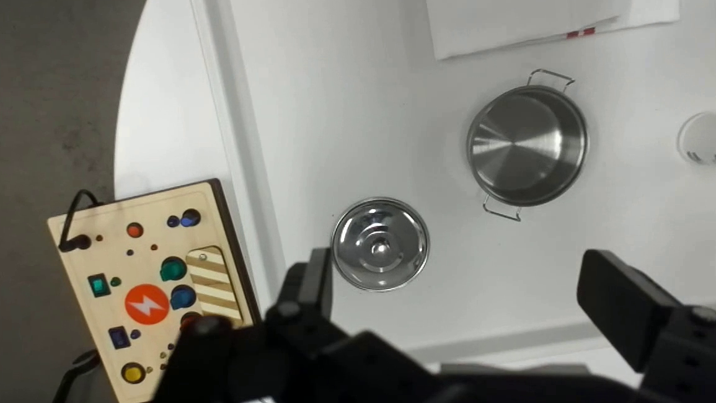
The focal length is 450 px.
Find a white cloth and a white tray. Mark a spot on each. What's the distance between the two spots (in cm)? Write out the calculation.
White cloth: at (481, 18), depth ≈ 38.1 cm
White tray: at (346, 111), depth ≈ 40.6 cm
Difference across the image ≈ 13.5 cm
Depth difference = 40.6 − 38.1 = 2.5 cm
Total distance = √(difference across the image² + depth difference²) = √(13.5² + 2.5²) = 13.7 cm
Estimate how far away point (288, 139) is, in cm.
41.2
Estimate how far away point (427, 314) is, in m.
0.45
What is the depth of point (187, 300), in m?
0.42
